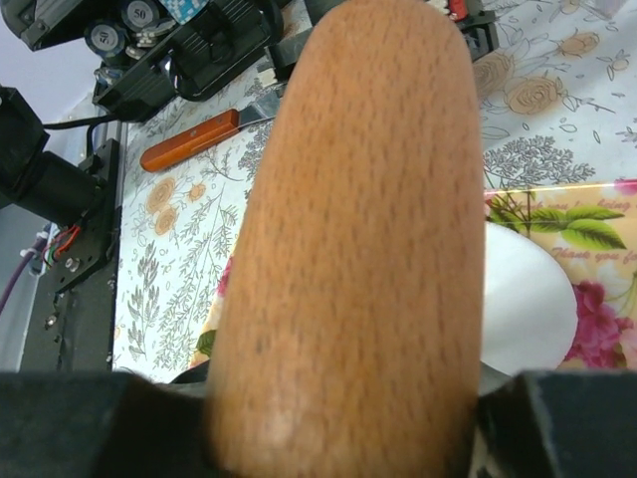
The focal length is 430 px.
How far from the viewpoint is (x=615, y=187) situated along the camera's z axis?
172mm

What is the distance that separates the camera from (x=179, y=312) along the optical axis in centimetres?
32.2

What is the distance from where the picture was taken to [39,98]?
2.287ft

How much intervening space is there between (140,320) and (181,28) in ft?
0.974

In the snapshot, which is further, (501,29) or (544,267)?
(501,29)

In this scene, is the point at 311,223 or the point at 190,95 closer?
the point at 311,223

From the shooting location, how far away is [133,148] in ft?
1.672

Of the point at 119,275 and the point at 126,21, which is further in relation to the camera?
the point at 126,21

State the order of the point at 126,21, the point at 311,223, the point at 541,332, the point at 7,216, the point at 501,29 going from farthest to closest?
1. the point at 7,216
2. the point at 126,21
3. the point at 501,29
4. the point at 541,332
5. the point at 311,223

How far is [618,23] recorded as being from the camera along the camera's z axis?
0.226 m

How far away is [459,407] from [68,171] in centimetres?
48.3

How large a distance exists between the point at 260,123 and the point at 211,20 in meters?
0.149

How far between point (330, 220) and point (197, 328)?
0.270 m

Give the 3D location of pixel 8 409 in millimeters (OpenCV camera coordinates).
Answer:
(-23, 13, 34)

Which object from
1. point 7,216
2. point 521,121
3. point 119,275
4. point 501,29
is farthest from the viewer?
point 7,216

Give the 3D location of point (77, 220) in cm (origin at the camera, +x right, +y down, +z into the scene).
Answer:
(-24.8, -1.9, 46.0)

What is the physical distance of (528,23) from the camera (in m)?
0.263

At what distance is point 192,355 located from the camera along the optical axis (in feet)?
0.962

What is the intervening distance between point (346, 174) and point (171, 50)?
0.473 metres

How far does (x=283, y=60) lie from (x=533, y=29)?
0.170 meters

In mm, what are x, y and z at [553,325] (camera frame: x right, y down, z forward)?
(96, 35, 168)

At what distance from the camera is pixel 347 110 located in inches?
2.43

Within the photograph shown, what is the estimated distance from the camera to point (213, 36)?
0.455 m
